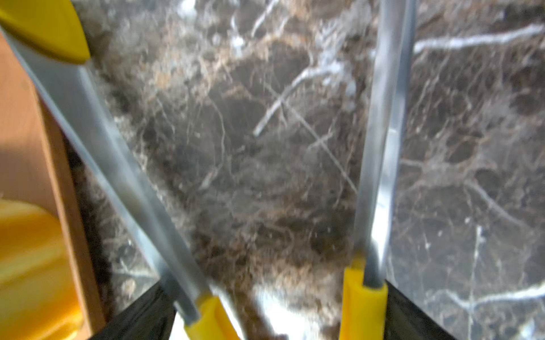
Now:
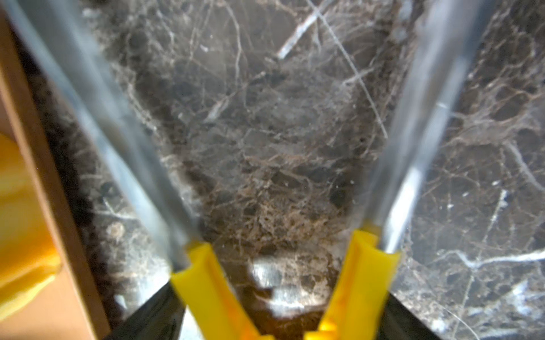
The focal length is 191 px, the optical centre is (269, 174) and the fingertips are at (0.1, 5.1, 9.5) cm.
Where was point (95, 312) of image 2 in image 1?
out of view
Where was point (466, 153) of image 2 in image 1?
[431, 195]
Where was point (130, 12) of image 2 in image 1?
[143, 116]
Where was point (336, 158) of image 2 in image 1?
[311, 210]
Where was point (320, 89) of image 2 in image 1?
[290, 154]
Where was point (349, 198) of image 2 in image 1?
[328, 244]
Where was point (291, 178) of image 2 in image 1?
[274, 230]
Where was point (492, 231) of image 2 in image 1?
[478, 268]
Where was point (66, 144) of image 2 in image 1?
[94, 216]
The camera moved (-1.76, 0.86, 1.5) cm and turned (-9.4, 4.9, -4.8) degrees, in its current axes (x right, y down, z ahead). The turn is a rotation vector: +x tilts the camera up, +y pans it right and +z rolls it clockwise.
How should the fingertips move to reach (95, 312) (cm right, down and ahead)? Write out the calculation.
Same point in image 1: out of view, so can't triangulate
Depth: about 8.7 cm
Right of the camera: about -8.0 cm
Down from the camera: about 5.8 cm
Offset = (right, down, depth) - fingertips = (-8.0, 5.8, 8.7) - (0.1, 5.1, 9.5) = (-8.1, 0.7, -0.8) cm
Would the fingertips close on that exact spot? no
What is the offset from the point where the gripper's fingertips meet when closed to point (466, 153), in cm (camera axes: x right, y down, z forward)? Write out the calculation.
Same point in image 1: (431, 195)
Lens distortion: small
With the camera's turn undone = (431, 195) rotated by (9.4, -4.9, 4.8) degrees = (403, 175)
Parallax in x = 403 - 466 = -63 px
Pixels from centre = 403 - 269 = 134 px
Depth = (focal length * move right - pixels from centre * move ahead) / parallax = (191 * (-1.76) - 134 * 1.5) / (-63) = (-336.16 - 201) / (-63) = -537.16 / (-63) = 8.5 cm
Right of the camera = (x - centre x) * depth / focal length = (466 - 269) * 8.5 / 191 = 8.8 cm
Down from the camera = (y - centre y) * depth / focal length = (153 - 174) * 8.5 / 191 = -0.9 cm
Offset = (right, down, depth) - fingertips = (8.8, -0.9, 8.5) - (0.1, 5.1, 9.5) = (8.7, -6.0, -1.0) cm
Would the fingertips close on that exact spot? no
